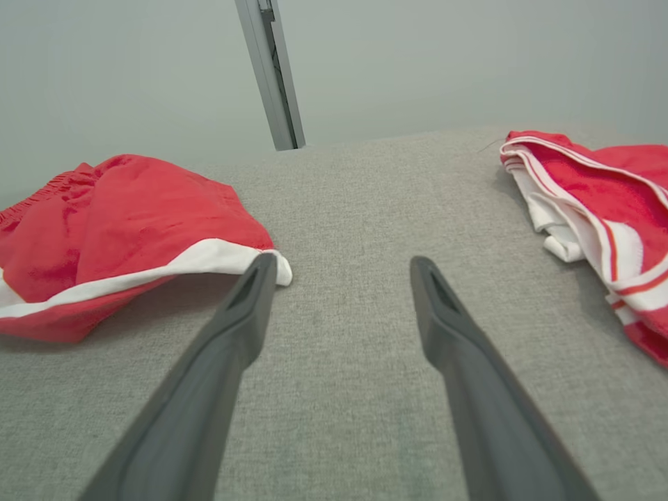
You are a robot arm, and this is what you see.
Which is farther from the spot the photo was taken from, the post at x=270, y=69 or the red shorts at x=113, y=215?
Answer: the post
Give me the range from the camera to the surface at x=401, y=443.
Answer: 5.6 inches
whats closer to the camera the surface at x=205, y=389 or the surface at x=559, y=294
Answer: the surface at x=205, y=389
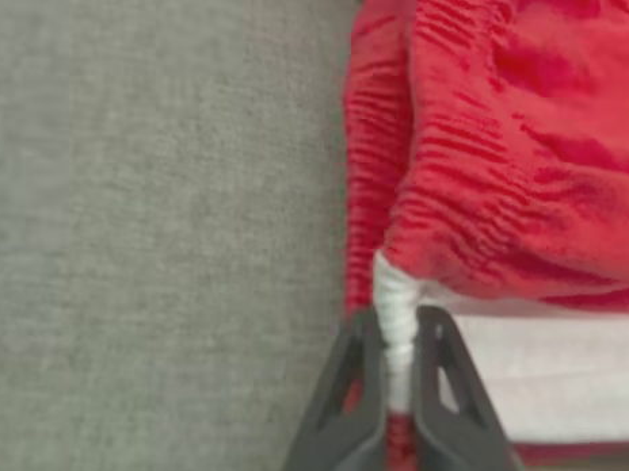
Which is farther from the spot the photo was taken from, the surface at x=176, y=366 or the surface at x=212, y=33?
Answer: the surface at x=212, y=33
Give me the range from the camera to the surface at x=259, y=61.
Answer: 6.4 inches
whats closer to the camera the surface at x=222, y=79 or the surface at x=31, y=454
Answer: the surface at x=31, y=454
